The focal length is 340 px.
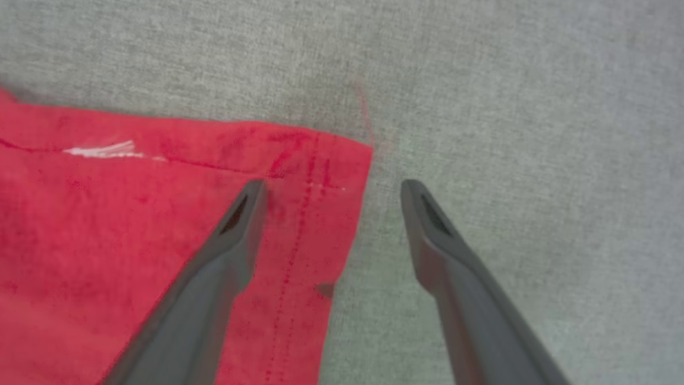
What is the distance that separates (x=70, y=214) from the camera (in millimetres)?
103

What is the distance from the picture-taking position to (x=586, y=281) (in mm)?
148

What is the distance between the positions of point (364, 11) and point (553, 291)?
135 mm

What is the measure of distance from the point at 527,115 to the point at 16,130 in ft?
0.577

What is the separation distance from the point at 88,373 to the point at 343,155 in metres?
0.111

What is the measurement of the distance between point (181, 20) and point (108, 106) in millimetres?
37

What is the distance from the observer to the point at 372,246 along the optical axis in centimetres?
12.5

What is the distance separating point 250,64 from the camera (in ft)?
0.360

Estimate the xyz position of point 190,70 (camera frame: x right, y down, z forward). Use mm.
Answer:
(-50, -40, 106)

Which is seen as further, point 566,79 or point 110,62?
point 566,79

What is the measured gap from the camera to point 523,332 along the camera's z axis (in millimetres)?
64

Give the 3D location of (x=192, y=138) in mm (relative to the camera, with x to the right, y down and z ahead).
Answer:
(-49, -18, 107)

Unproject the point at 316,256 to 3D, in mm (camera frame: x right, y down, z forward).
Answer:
(-9, 22, 121)

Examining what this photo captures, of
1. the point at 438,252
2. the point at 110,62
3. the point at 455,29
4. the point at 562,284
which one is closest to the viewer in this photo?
the point at 438,252

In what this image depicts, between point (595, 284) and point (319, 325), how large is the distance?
120mm

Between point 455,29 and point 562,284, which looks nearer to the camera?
point 455,29

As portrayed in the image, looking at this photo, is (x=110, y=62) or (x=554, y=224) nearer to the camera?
(x=110, y=62)

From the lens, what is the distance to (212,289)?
7.0 centimetres

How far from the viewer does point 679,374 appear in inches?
6.76

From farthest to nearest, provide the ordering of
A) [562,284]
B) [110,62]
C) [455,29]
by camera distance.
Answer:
[562,284] > [455,29] > [110,62]

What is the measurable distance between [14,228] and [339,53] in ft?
0.393

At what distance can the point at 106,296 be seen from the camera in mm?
108

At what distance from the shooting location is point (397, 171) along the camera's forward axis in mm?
124
